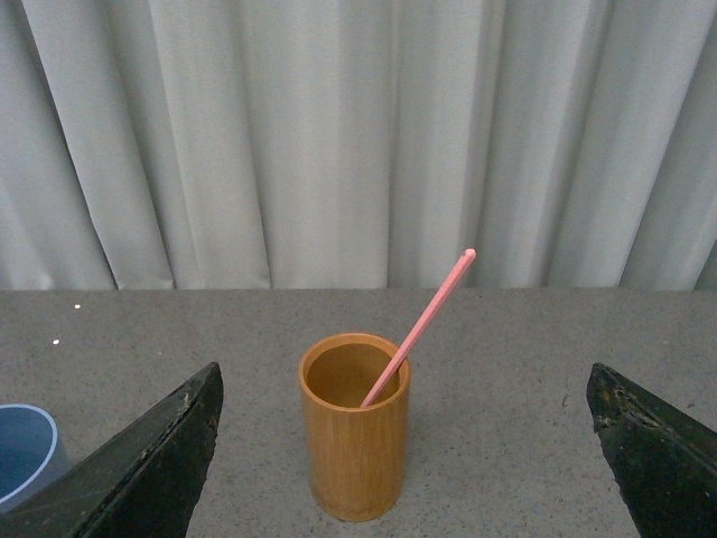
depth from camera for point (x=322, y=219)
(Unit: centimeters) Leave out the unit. 60.0
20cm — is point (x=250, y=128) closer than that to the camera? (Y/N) N.
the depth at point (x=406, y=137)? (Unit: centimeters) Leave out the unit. 58.3
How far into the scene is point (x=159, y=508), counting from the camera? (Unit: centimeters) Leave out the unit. 7.5
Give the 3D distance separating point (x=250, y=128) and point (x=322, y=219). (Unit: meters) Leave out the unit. 0.145
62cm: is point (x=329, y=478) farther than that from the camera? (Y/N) N.
